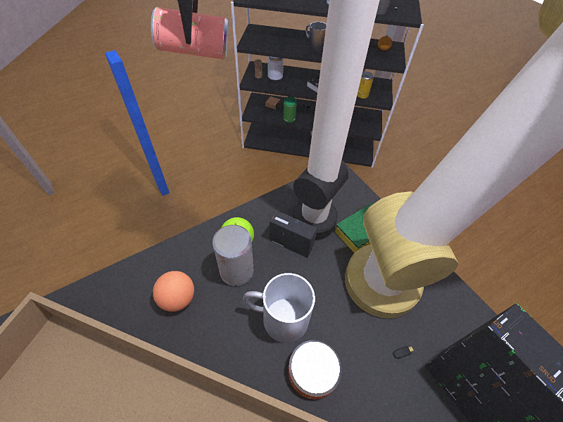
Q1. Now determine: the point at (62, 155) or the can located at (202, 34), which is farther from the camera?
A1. The point at (62, 155).

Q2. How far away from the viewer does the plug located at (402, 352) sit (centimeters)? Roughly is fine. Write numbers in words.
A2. Sixty centimetres.

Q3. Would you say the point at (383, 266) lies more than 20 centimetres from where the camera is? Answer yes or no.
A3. Yes.

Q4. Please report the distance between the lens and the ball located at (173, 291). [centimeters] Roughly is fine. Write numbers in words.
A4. Fifty-eight centimetres.

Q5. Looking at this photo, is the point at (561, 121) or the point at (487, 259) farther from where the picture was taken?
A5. The point at (487, 259).

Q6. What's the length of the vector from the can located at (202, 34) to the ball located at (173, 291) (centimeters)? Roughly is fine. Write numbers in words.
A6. Forty-three centimetres.

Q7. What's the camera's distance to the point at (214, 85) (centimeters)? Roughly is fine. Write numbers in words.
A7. Two hundred sixty-one centimetres.

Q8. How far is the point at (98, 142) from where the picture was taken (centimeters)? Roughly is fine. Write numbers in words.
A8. Two hundred twenty centimetres.

